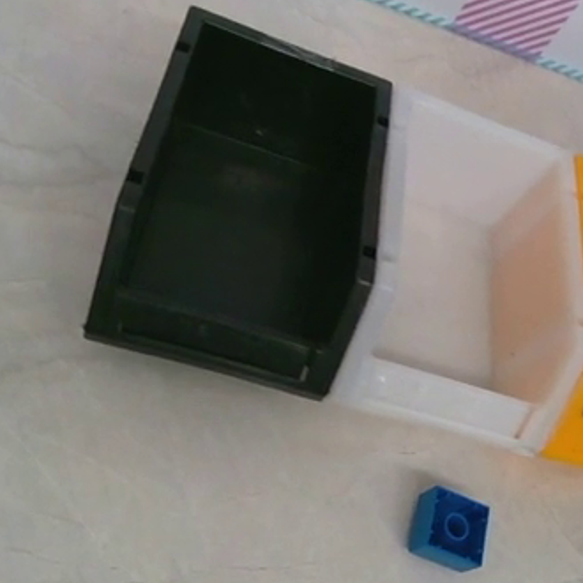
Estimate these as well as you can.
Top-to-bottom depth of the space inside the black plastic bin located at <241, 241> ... 75 mm
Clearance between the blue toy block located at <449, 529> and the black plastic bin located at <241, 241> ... 73 mm
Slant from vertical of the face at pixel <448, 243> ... 88°
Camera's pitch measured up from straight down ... 35°
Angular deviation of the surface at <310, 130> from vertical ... 4°
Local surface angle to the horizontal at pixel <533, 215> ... 89°
